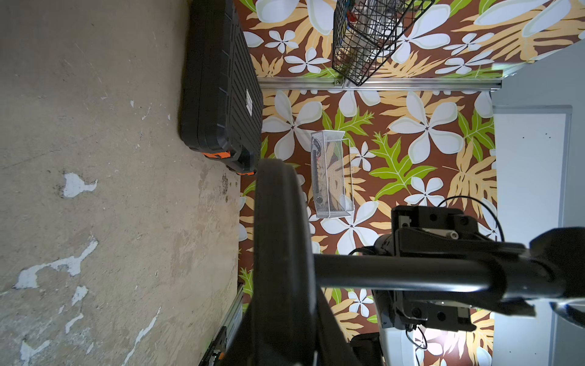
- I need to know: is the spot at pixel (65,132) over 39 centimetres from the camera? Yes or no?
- no
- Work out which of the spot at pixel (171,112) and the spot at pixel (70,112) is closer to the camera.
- the spot at pixel (70,112)
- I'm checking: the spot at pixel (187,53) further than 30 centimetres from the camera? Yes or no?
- yes
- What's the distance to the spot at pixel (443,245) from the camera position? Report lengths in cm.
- 16.1 centimetres
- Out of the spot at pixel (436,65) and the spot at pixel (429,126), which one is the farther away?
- the spot at pixel (429,126)
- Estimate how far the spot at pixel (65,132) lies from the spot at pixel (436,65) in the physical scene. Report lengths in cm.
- 88.2 centimetres
